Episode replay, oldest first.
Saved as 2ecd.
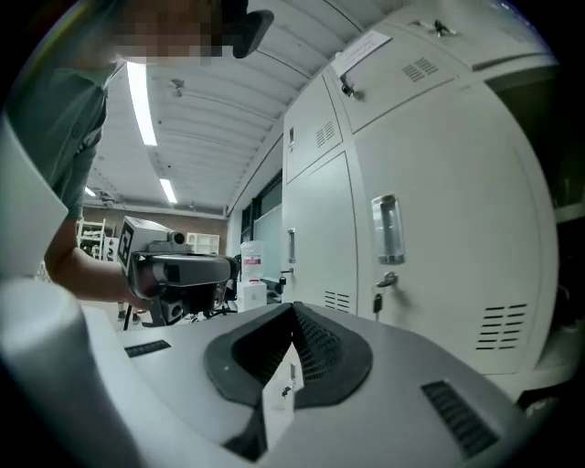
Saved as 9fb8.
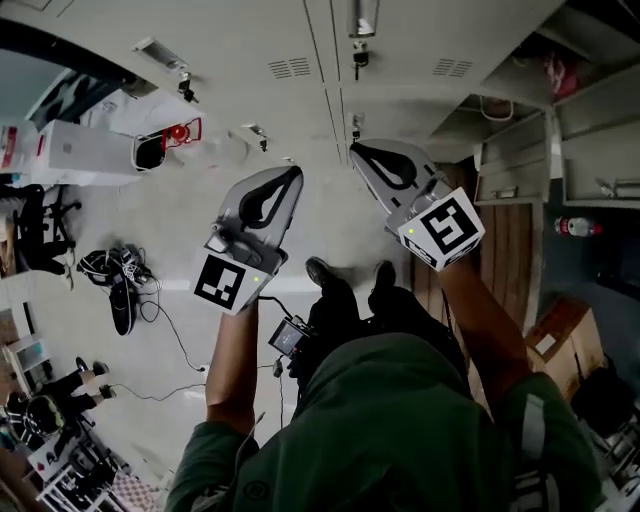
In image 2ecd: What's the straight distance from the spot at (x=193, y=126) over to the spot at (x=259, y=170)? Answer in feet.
3.9 feet
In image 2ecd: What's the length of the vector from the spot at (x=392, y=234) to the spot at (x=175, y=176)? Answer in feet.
11.9 feet
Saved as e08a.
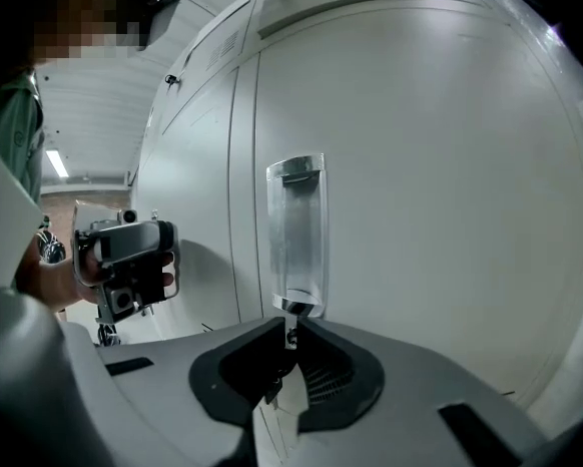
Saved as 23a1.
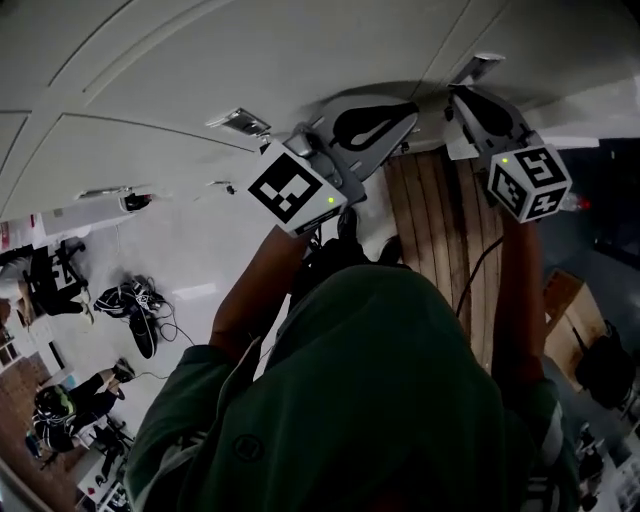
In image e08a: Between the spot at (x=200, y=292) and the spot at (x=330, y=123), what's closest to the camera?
the spot at (x=330, y=123)
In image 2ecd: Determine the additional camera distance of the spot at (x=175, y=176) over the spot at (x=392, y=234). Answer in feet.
6.9 feet
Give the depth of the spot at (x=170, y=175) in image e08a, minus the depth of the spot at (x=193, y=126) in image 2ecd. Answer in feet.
-3.7 feet
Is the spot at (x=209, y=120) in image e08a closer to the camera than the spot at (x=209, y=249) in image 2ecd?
yes
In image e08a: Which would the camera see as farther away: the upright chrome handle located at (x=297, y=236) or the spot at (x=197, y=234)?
the spot at (x=197, y=234)
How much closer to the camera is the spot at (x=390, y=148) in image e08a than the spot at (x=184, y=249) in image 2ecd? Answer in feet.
0.4 feet
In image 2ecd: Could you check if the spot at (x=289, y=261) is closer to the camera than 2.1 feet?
yes
